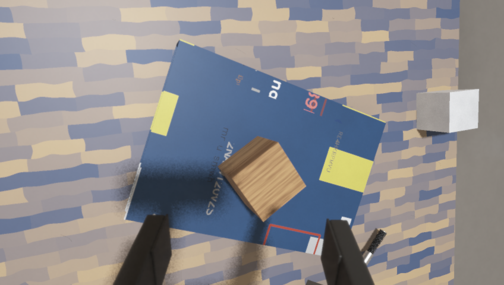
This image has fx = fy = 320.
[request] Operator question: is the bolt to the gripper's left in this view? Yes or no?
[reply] no
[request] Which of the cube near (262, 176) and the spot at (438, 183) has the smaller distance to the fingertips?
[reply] Go with the cube near (262, 176).
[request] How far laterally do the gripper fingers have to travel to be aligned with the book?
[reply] Roughly 18 mm to the left.
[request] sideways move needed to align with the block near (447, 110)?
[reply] From here, 173 mm to the right.
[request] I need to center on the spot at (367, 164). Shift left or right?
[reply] Pretty sure it's right.
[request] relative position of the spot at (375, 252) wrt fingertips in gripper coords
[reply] About 124 mm to the right, 144 mm down and 145 mm forward.
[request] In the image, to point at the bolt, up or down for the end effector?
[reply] It's down.
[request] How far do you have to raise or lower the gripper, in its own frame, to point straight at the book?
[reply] Nudge it 6 mm up.
